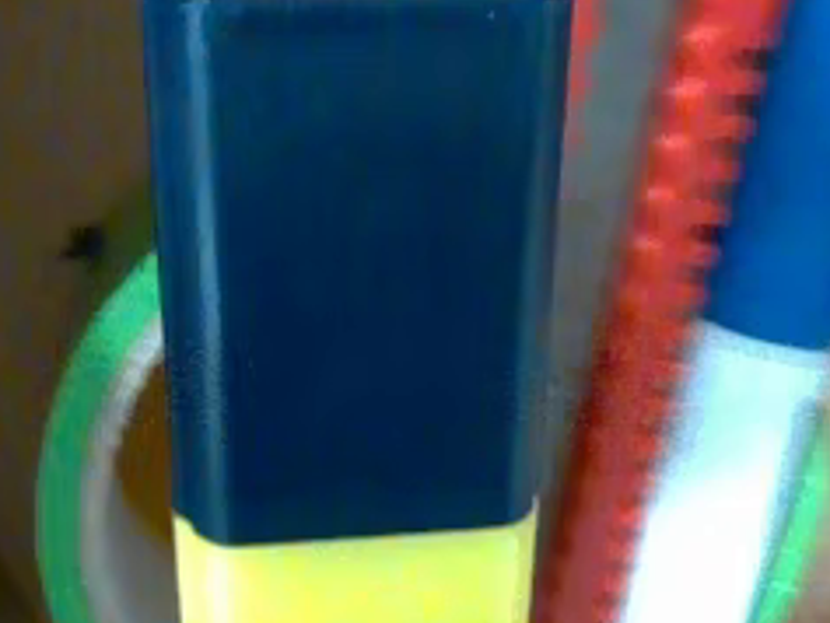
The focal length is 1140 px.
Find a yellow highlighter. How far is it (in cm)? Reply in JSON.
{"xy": [355, 82], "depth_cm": 6.3}
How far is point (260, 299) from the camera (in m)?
0.07
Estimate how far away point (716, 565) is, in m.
0.12
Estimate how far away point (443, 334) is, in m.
0.07
